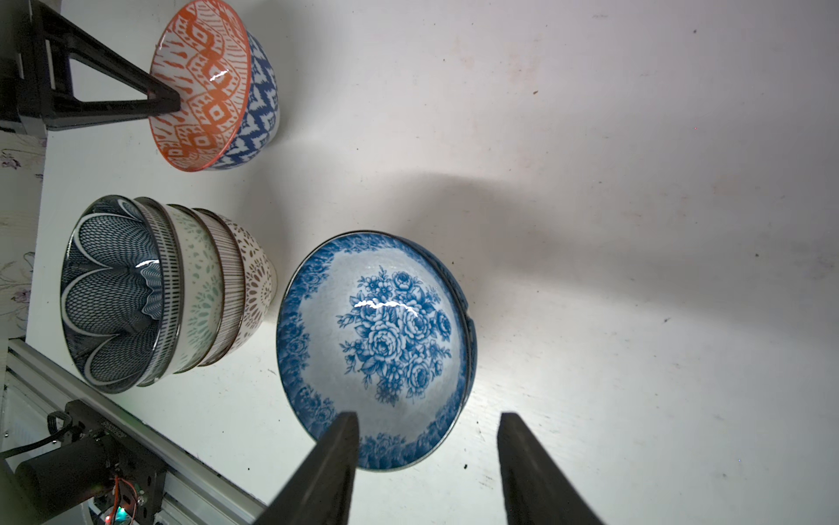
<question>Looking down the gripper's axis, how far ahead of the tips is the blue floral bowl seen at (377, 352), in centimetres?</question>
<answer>9.5 centimetres ahead.</answer>
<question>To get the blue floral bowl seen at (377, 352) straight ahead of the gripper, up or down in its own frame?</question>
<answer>In the tool frame, pointing straight at the blue floral bowl seen at (377, 352) requires the gripper to move down.</answer>
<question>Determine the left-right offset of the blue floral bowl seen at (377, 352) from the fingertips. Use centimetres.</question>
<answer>3.2 centimetres to the left to line up with the blue floral bowl seen at (377, 352).</answer>
